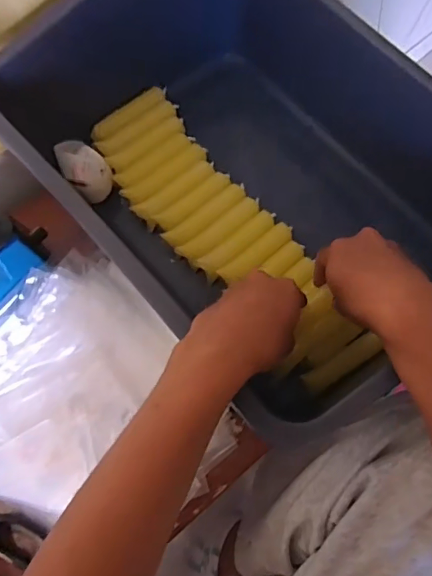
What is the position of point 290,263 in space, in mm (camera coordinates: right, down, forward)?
(88, -26, 537)

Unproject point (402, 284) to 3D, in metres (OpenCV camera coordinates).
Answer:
(0.141, -0.002, 0.339)

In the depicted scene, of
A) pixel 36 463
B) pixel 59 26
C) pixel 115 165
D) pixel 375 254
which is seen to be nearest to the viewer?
pixel 375 254

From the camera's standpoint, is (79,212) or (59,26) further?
(59,26)

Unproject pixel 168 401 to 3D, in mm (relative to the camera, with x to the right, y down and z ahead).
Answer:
(-31, 80, 318)

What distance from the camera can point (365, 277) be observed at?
363mm

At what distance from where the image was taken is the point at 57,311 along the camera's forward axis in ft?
1.703

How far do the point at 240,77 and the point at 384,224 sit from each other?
0.273 meters

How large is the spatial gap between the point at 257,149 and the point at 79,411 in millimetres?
380

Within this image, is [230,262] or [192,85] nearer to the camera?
[230,262]

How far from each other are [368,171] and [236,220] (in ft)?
0.568

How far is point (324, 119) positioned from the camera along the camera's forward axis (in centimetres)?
59.9

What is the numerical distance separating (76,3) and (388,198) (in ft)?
1.324

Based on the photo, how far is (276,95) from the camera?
0.636 m

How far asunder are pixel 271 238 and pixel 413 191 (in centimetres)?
17.4

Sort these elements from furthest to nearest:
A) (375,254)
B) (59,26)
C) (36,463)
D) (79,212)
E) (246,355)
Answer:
(59,26) > (36,463) > (79,212) > (375,254) > (246,355)

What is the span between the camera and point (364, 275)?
36.4 centimetres

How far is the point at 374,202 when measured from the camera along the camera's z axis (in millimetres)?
582

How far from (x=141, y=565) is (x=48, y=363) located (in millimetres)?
277

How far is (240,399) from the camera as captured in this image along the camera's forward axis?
36.0 cm

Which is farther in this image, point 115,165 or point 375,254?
point 115,165

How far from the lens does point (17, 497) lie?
482 millimetres

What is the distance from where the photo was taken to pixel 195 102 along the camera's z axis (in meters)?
0.642
